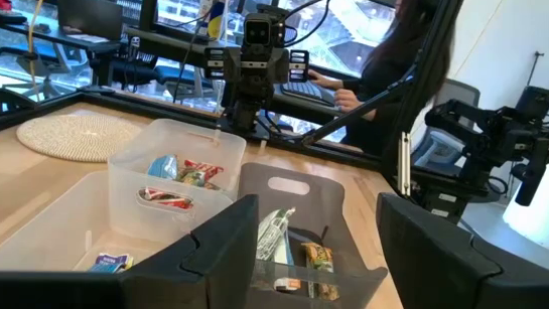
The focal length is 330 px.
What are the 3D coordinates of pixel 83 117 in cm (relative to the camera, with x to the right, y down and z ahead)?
(-37.3, -7.3, 63.7)

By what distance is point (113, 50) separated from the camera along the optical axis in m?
2.15

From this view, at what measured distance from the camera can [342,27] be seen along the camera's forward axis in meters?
2.14

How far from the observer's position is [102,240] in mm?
346

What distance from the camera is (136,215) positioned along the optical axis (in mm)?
350

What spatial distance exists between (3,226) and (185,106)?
23.14 inches

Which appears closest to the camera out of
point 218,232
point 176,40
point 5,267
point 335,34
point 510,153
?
point 218,232

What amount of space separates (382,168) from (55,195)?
672 millimetres

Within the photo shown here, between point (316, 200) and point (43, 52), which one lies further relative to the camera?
point (43, 52)

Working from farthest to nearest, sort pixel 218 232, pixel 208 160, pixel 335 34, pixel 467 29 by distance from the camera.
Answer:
pixel 467 29
pixel 335 34
pixel 208 160
pixel 218 232

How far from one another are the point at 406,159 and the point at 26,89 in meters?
3.57

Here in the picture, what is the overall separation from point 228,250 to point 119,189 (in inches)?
11.95

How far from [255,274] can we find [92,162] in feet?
1.19

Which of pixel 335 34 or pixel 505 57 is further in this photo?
pixel 505 57

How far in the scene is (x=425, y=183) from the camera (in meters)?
0.82

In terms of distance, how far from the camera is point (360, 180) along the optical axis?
722 millimetres

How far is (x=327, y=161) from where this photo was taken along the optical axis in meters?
0.79

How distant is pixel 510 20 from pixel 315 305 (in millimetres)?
3108

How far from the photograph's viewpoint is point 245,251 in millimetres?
85

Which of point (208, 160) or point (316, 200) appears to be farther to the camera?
point (208, 160)

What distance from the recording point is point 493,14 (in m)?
2.49

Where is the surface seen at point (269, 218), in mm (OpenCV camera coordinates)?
(-6, 78, 394)

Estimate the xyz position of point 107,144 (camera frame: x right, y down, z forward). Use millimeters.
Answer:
(-285, -17, 558)
